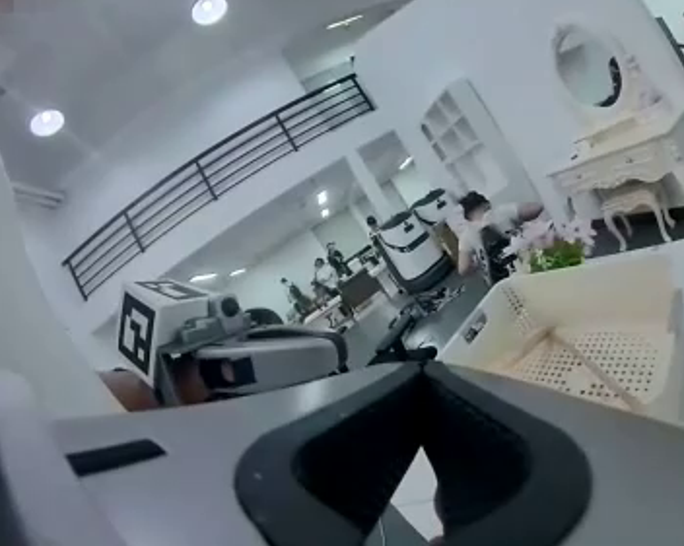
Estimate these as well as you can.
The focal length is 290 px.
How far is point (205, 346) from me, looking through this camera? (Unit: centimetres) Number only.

22.9

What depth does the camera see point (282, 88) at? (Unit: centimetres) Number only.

465.5

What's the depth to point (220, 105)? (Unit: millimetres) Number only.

4591

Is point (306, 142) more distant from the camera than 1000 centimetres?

No.

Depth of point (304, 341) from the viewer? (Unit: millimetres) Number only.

212

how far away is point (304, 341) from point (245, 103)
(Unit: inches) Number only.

218.3

